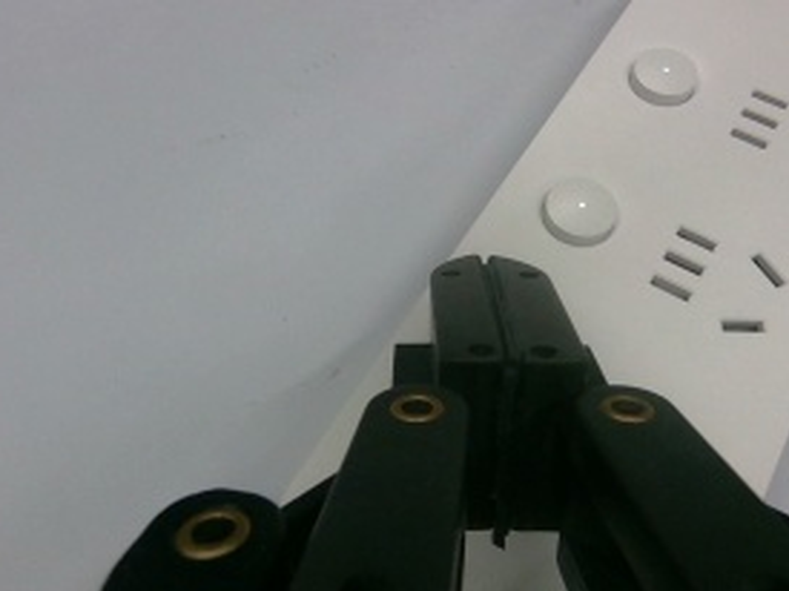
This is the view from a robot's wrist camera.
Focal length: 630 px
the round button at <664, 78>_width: 1.5 centimetres
